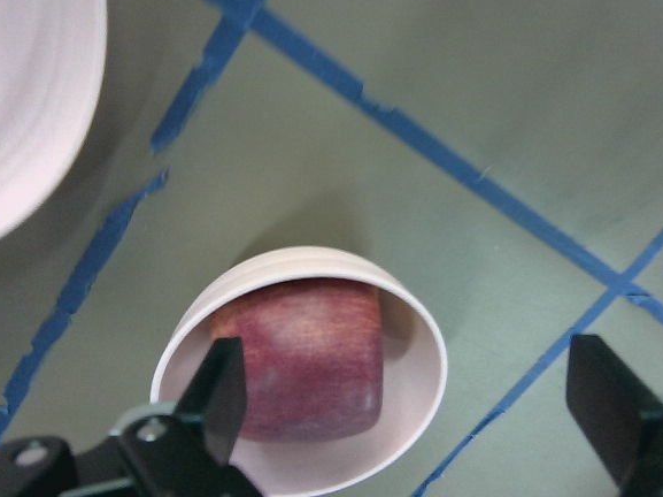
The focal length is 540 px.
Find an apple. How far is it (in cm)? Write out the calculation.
Pixel: (308, 330)
Endpoints: (291, 281), (306, 440)
Size in the image = sqrt((306 - 291)^2 + (440 - 281)^2) = 160 px
Physical size: about 6.1 cm
Depth = focal length * physical size / size in the image = 540 * 6.1 / 160 = 20.6 cm
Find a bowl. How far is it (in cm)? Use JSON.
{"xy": [306, 468], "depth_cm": 25.2}
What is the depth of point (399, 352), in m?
0.249
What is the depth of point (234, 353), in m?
0.134
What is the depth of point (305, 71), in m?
0.212
